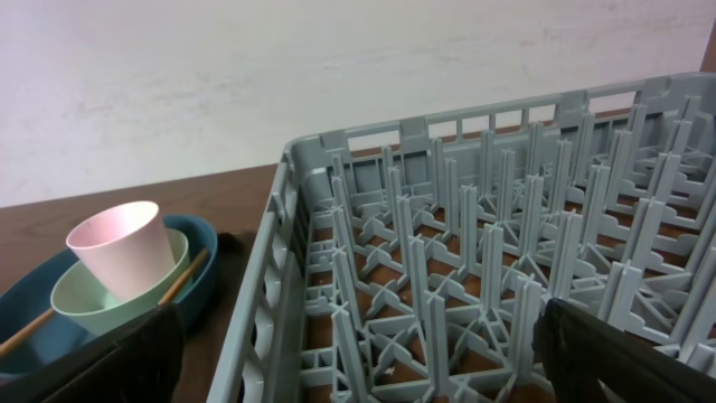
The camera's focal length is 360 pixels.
By my estimate, the chopstick at column 175, row 290 is 31.4cm from the camera.
With the gripper as reference, the chopstick at column 175, row 290 sits to the left.
The sideways correction needed to align the end effector with the pink cup at column 118, row 241 is 20.0cm left.
